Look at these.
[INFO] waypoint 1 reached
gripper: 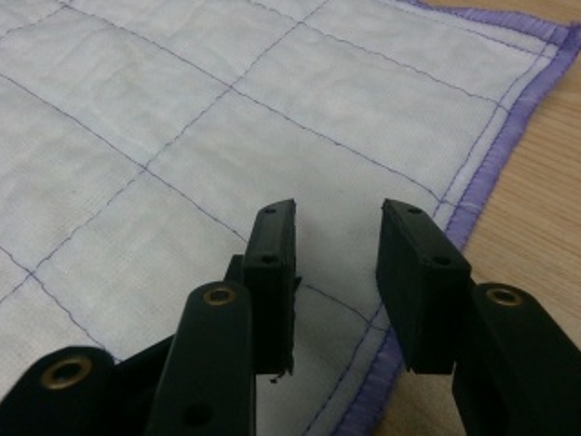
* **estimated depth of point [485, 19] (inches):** 6.4
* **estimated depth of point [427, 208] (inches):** 4.7
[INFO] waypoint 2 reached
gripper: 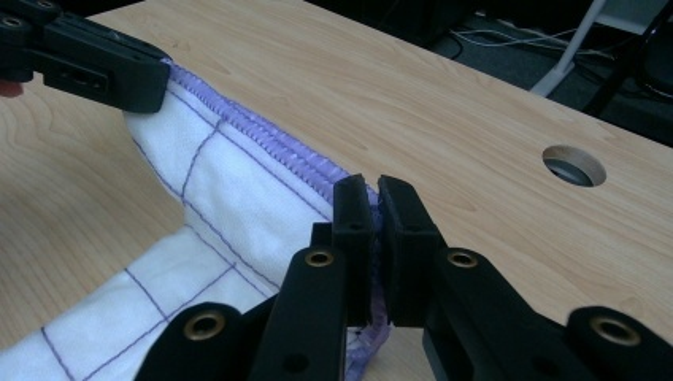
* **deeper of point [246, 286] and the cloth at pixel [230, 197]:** point [246, 286]
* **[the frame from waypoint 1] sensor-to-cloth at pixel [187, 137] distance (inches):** 5.4
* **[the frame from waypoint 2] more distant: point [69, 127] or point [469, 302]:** point [69, 127]
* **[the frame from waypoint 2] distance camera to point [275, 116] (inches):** 12.4
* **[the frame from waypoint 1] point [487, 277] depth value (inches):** 4.3
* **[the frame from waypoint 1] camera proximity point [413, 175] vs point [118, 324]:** point [118, 324]
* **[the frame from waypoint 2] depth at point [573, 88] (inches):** 59.1
